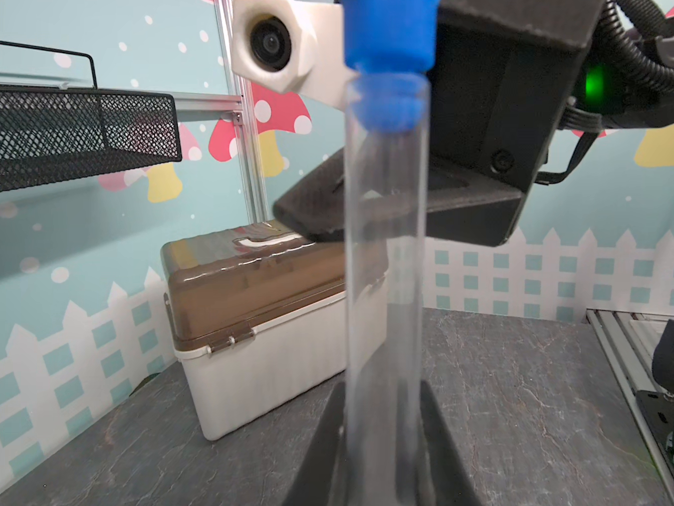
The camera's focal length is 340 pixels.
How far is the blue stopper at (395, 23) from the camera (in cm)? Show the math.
Physical size ≈ 1.7 cm
Edges: (344, 23), (436, 23)
Size in pixels = 436 − 344 = 92 px
Depth = focal length × physical size ÷ size in pixels = 340 × 1.7 ÷ 92 = 6.3 cm
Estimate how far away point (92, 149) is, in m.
0.40
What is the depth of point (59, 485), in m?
0.39
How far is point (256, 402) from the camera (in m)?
0.45
